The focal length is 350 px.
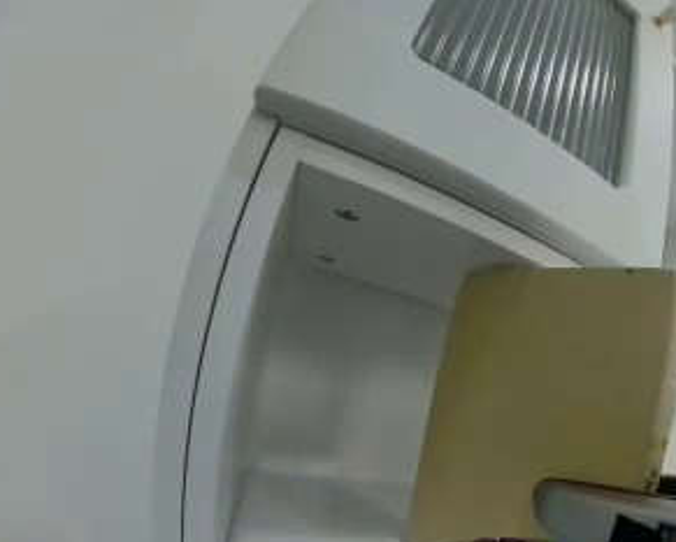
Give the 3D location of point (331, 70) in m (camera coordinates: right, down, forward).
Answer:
(-0.009, -0.100, 0.182)

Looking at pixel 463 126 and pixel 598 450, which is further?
pixel 463 126

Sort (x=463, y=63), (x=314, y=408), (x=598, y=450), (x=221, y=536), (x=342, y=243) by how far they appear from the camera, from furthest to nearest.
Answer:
(x=314, y=408)
(x=342, y=243)
(x=463, y=63)
(x=221, y=536)
(x=598, y=450)

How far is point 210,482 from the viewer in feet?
0.499

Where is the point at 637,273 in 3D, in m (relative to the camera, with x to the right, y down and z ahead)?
(0.141, -0.008, 0.131)

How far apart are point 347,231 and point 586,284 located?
16.8 centimetres

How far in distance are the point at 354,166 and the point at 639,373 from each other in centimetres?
17.8

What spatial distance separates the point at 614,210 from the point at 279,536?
0.340m

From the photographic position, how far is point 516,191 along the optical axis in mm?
187

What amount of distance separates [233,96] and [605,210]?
0.379 m

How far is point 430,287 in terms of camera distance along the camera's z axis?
0.349 metres

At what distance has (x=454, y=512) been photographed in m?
0.184

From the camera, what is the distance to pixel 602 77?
230 mm

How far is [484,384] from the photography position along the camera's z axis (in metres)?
0.199

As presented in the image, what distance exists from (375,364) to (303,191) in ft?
0.776

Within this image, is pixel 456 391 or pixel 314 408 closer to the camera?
pixel 456 391

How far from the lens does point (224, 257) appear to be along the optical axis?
0.174m

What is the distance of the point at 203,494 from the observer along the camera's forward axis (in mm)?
151

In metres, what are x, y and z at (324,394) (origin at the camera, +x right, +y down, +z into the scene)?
(-0.020, 0.130, 0.381)

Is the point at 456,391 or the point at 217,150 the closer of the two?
the point at 456,391

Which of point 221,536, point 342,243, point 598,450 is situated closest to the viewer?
point 598,450

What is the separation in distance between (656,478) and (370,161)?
0.220 metres

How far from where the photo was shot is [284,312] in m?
0.391
